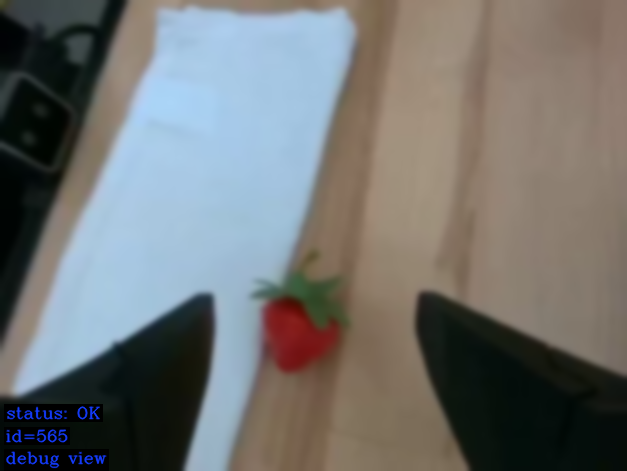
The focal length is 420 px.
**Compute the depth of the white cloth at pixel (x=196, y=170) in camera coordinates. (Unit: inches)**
About 8.8 inches.

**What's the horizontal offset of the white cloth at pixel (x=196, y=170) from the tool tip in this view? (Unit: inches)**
It comes to 2.0 inches left.

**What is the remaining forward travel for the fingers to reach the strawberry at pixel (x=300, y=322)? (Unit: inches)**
Looks like 1.9 inches.

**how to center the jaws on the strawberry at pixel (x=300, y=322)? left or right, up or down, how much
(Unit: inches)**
0.0 inches left and 1.4 inches down, then it's aligned.

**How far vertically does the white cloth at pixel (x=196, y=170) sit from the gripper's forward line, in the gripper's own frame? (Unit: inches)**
Offset is 0.4 inches up.

